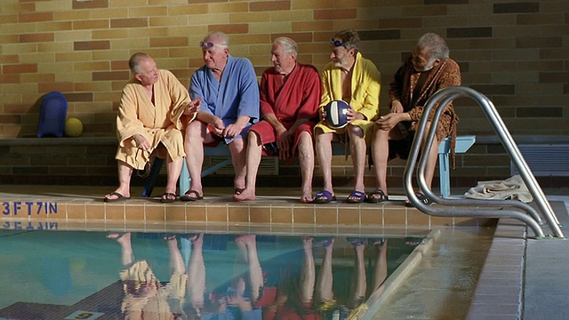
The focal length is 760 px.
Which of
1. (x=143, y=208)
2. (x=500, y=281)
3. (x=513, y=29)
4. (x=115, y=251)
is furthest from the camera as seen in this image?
(x=513, y=29)

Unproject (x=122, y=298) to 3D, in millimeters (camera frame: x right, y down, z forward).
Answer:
(-641, 547, 3004)

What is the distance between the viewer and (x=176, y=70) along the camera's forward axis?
738cm

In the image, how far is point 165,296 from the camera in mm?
3027

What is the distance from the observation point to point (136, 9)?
7.45 meters

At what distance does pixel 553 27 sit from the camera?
258 inches

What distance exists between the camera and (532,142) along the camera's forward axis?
646 cm

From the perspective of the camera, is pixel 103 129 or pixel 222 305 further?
pixel 103 129

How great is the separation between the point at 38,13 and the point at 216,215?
3727 mm

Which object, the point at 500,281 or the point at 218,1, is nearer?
the point at 500,281

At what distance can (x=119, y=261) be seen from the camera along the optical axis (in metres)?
3.86

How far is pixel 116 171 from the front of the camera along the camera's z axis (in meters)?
7.49

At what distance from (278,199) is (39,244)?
5.80 ft

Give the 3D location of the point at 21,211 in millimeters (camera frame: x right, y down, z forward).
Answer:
(-1970, 383, 5699)

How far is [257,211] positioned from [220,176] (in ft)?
6.93

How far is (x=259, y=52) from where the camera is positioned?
7.14m

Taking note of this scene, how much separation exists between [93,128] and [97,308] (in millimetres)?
5064

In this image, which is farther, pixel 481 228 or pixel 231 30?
pixel 231 30

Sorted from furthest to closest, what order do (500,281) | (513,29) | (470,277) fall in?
(513,29) > (470,277) > (500,281)

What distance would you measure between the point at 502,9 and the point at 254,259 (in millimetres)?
3878

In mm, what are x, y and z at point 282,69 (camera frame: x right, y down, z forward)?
(-16, -658, 5543)

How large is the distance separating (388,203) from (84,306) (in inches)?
104

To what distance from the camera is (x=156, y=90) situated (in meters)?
5.60
